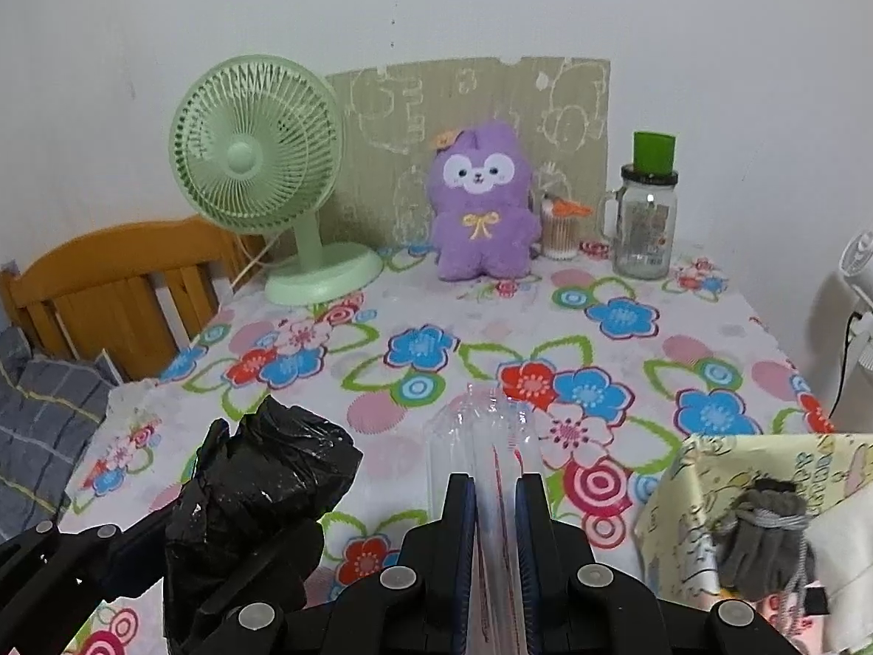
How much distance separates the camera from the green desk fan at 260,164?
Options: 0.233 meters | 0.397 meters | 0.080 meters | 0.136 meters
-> 0.397 meters
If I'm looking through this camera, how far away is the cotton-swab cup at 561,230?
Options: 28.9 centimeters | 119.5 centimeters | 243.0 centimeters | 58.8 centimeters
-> 58.8 centimeters
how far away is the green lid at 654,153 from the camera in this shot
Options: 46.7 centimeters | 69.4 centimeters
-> 46.7 centimeters
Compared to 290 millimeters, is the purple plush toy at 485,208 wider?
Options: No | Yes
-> No
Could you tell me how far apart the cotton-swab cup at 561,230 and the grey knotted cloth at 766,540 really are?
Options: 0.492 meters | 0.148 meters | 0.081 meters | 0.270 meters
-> 0.492 meters
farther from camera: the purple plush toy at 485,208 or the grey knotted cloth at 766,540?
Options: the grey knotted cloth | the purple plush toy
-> the purple plush toy
